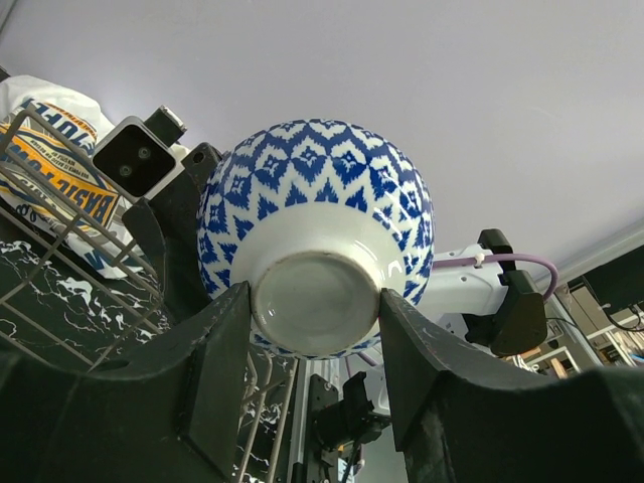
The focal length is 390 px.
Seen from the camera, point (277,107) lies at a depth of 67 centimetres.
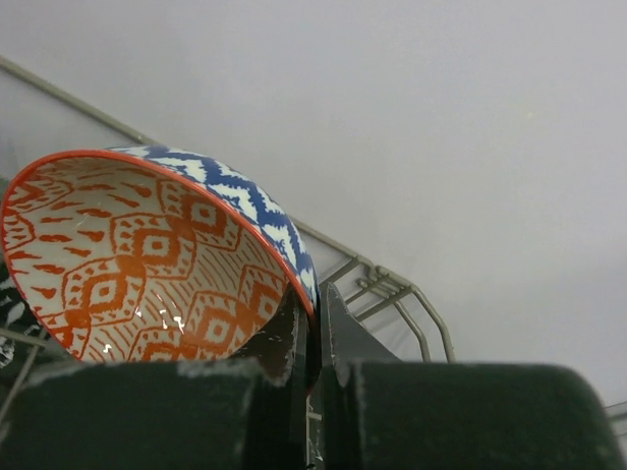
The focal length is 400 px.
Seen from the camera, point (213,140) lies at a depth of 20 centimetres.
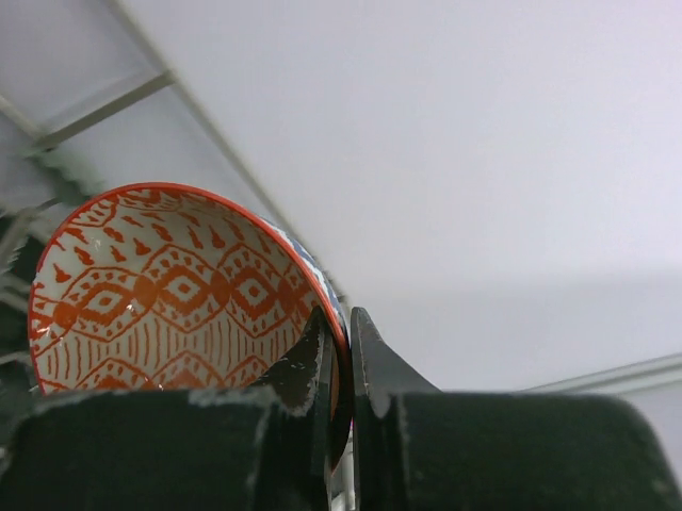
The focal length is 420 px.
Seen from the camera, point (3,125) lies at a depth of 22 centimetres.
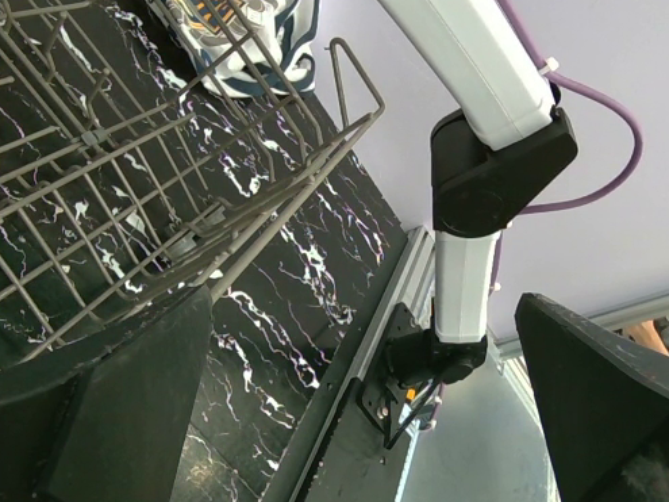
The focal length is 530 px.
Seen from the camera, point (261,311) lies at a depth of 56 centimetres.
